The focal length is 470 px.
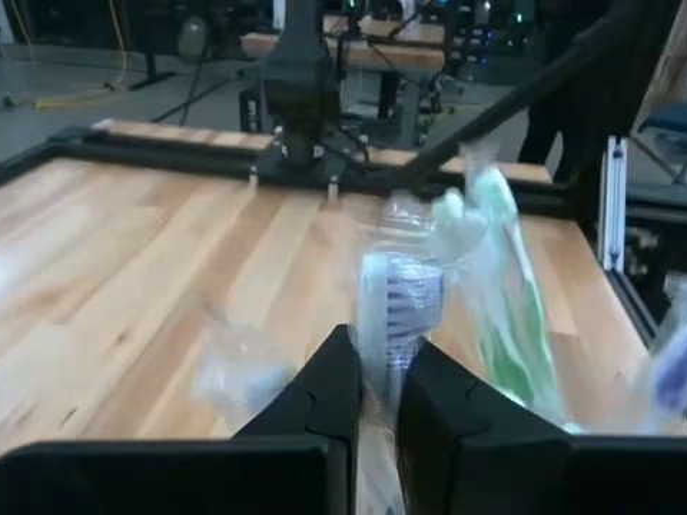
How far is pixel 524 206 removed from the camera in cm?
59.3

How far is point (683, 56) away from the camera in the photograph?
431.3cm

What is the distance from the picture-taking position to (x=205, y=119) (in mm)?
3501

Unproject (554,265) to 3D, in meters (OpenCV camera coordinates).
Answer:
(0.223, 0.008, 0.495)

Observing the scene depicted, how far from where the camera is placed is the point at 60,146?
655 mm

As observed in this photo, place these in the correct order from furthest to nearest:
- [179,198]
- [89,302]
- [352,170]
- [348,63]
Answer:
[348,63], [352,170], [179,198], [89,302]

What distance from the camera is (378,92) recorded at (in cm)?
328.1

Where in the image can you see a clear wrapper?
(402, 305)

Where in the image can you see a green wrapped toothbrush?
[507, 293]

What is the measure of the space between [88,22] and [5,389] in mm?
5633

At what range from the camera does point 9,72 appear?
14.275ft

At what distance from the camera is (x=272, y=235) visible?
50.9 centimetres

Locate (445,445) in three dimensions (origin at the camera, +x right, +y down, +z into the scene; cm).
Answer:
(1.4, 2.5, 6.1)

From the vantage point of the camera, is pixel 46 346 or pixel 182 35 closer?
pixel 46 346

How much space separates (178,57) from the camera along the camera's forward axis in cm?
492.8

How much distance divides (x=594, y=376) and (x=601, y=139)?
307 millimetres

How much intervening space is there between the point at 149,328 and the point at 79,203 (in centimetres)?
26.7

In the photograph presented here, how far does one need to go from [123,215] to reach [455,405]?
1.770ft

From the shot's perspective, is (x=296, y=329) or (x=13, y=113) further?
(x=13, y=113)
